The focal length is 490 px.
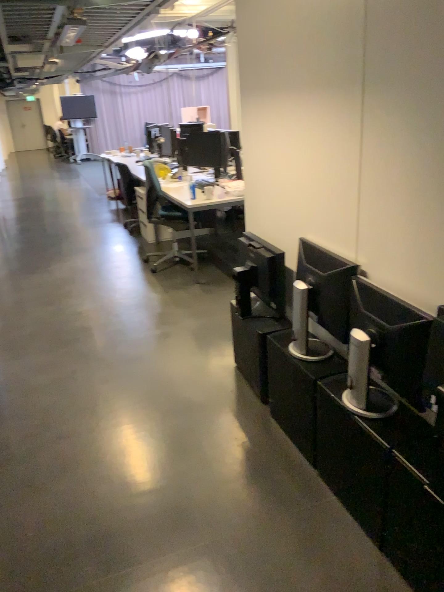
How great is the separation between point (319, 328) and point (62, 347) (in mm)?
2020

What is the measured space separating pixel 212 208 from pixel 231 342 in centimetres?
154

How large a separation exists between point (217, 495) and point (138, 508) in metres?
0.33

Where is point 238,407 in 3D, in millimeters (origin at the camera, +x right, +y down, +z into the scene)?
(93, 637, 2668)

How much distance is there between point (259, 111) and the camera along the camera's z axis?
2.55 metres

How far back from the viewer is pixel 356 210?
1.92 metres

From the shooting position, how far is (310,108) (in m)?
2.10

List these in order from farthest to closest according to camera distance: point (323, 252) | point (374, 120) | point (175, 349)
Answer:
point (175, 349) > point (323, 252) > point (374, 120)

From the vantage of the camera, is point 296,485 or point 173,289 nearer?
point 296,485

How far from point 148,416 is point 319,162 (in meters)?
1.56

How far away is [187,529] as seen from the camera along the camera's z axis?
75.5 inches

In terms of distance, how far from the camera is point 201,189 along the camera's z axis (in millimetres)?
4629

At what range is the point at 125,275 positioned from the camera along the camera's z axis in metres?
4.82

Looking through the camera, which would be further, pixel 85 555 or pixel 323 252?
pixel 323 252

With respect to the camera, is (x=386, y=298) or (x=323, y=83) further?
(x=323, y=83)

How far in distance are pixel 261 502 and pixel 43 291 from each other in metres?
3.22

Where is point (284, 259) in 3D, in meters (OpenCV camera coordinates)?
(0.33, -0.16, 2.57)

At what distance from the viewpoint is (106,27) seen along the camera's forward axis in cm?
388

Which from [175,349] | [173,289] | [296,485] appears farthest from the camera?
[173,289]

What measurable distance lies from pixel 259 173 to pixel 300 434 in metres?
1.39

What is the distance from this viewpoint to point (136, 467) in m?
2.27

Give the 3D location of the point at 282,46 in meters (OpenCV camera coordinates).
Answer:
(0.28, -1.10, 2.23)

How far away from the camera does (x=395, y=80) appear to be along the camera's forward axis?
1581 millimetres
